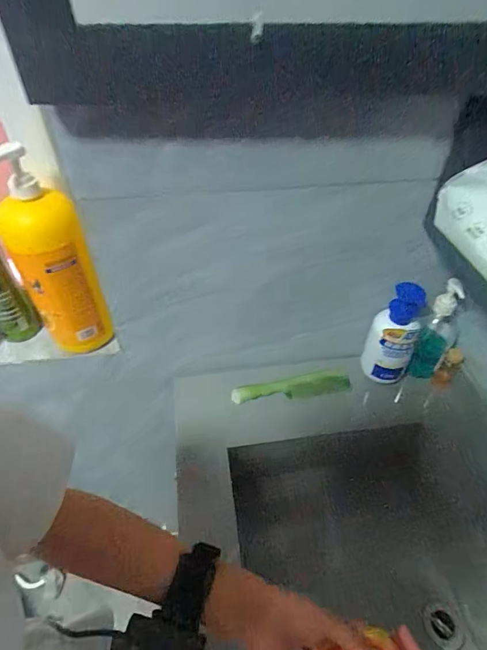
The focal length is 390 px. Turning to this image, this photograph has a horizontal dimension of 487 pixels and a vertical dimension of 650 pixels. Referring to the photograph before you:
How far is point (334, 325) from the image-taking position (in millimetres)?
673

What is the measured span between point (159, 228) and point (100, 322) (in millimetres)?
196

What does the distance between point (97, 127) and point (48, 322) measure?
30.8 cm

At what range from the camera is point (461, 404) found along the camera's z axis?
0.673 metres

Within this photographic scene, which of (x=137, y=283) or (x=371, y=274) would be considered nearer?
(x=137, y=283)

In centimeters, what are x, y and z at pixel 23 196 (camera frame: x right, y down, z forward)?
(-25.9, -15.1, 46.1)

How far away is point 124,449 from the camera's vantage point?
83.6cm

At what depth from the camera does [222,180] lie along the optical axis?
1.415 feet

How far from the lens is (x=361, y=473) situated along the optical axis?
0.635 metres

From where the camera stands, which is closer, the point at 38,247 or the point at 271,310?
the point at 38,247

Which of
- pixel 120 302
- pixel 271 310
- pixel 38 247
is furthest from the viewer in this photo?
pixel 271 310

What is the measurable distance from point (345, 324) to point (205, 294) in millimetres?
261

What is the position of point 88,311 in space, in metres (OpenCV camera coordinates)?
(-0.225, -0.020, 0.571)

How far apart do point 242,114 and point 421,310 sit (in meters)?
0.423

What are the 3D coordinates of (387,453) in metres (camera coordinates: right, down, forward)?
(0.230, 0.205, 0.625)

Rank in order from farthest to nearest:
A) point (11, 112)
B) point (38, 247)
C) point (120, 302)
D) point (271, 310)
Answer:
point (271, 310) → point (120, 302) → point (38, 247) → point (11, 112)

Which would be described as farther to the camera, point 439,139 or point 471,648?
point 471,648

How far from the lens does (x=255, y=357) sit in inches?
27.80

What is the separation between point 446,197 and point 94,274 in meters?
0.465

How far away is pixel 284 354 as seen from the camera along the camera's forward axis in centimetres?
71.0

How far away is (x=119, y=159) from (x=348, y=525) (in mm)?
623

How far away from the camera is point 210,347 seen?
66.5cm

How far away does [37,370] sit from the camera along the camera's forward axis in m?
0.649
